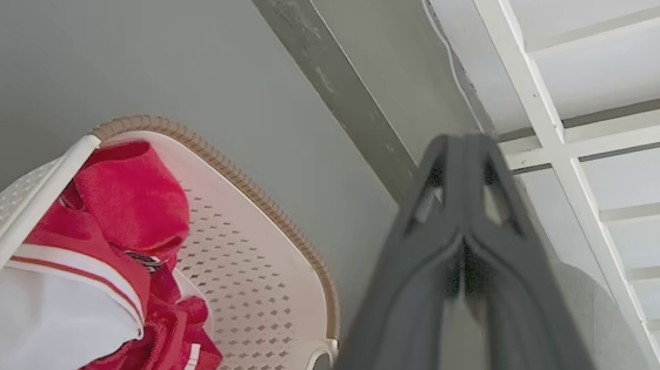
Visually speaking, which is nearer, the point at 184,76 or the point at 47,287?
the point at 47,287

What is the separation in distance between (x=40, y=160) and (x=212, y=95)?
0.656 ft

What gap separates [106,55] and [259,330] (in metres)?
0.29

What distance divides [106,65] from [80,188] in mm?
178

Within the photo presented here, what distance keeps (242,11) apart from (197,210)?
0.30 metres

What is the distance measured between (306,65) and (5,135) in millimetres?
384

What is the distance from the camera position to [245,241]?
545 mm

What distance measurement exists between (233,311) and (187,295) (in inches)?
1.81

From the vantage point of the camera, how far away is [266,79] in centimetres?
73.8

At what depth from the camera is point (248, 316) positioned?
0.59m

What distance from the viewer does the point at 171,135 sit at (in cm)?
44.6

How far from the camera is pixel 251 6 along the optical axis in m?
0.74

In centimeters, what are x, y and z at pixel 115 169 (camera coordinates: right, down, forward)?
(-14.9, -1.3, 44.3)

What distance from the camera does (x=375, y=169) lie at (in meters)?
0.89

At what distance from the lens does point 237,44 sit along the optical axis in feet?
2.32

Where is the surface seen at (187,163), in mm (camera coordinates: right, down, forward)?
(-107, -18, 471)

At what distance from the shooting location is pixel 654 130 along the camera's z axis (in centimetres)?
83.3

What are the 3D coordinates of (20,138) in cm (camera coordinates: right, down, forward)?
(-24.1, -3.9, 50.1)

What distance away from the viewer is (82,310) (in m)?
0.42
